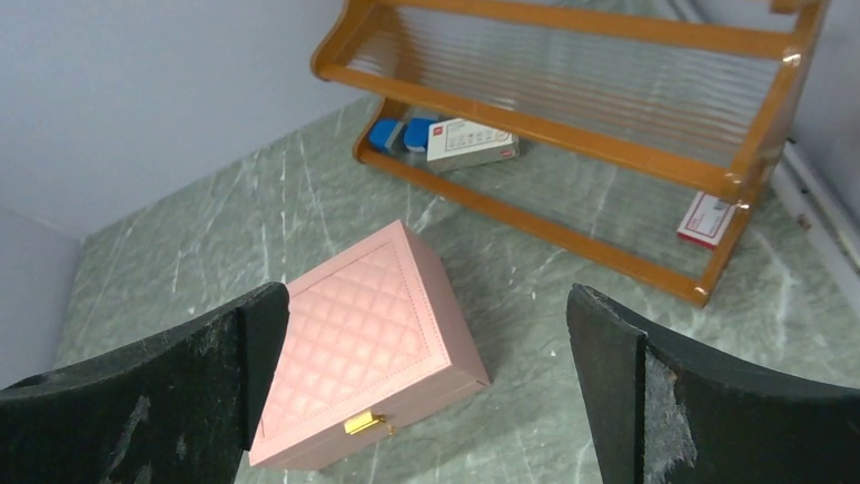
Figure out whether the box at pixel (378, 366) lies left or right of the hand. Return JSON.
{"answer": "left"}

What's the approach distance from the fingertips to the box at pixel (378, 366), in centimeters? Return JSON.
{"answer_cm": 12}

